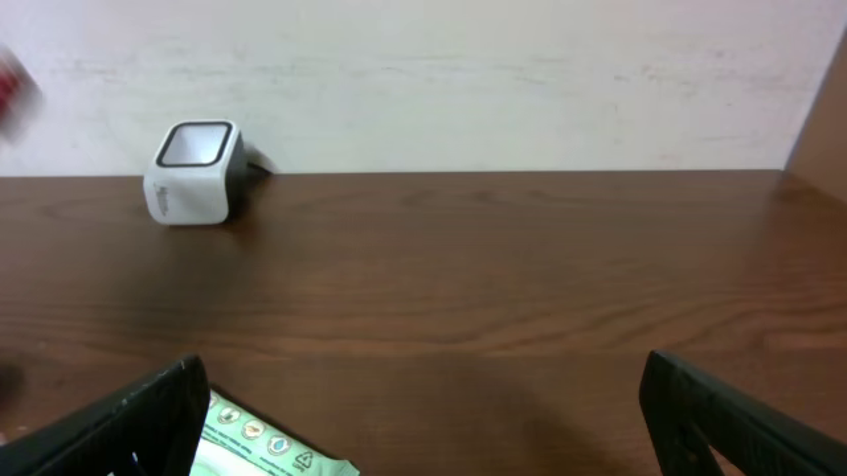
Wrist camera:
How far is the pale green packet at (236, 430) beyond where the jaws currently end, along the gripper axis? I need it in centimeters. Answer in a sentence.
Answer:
Along where the gripper points, the separation between its tips and the pale green packet at (236, 430) is 10.7 centimeters.
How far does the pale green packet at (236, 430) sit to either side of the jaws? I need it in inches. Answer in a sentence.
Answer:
The off-center distance of the pale green packet at (236, 430) from the gripper centerline is 4.2 inches left.
